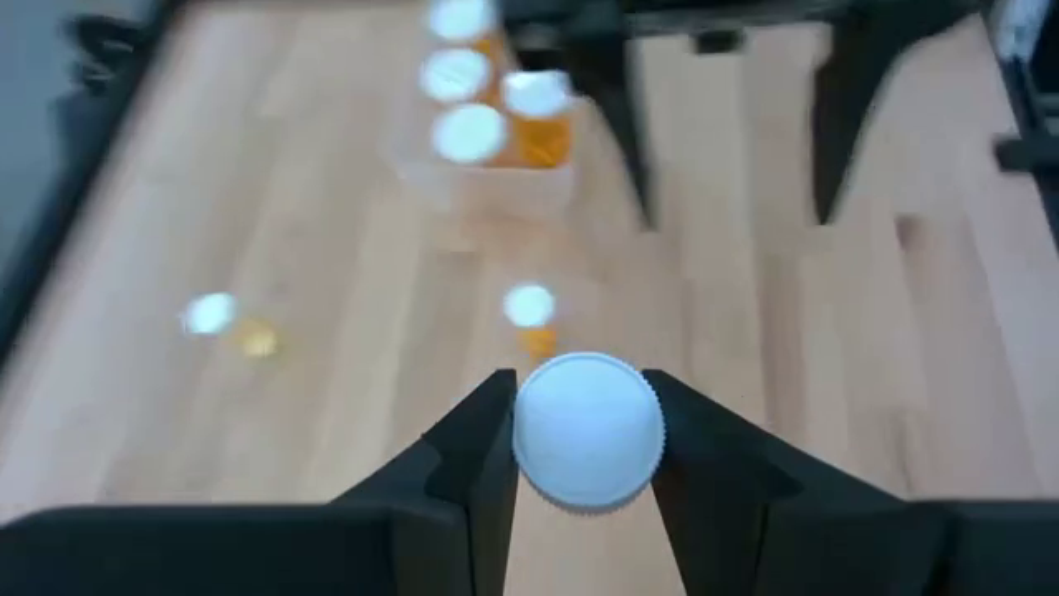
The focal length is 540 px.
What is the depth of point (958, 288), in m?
0.328
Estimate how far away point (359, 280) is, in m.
0.384
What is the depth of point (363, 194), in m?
0.413
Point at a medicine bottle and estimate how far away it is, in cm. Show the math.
Location: (588, 429)
Endpoints: (589, 351), (589, 514)
Size in the image = 514 - 351 = 163 px
True size: about 2.6 cm
Distance = focal length * true size / size in the image = 540 * 2.6 / 163 = 8.6 cm
